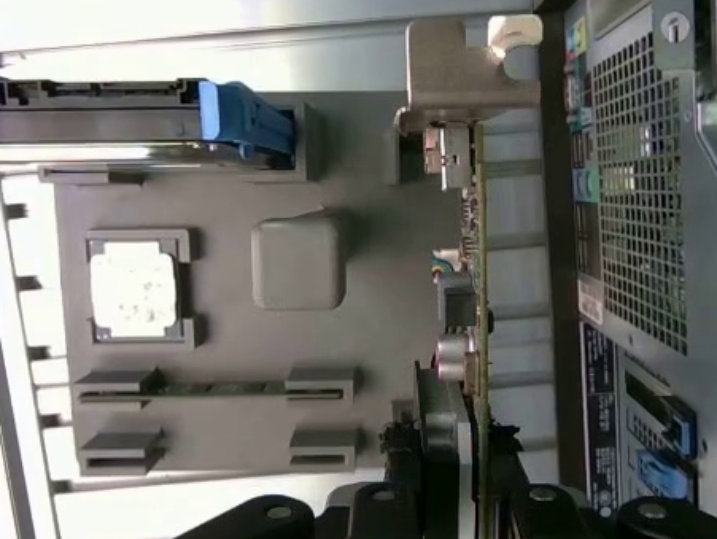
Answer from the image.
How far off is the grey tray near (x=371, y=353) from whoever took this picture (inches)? Maybe 13.7in.
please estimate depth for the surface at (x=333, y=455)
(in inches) It's about 13.3in away.
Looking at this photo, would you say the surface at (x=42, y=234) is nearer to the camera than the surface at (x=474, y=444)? no
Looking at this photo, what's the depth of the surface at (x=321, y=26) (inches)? Around 13.1in.
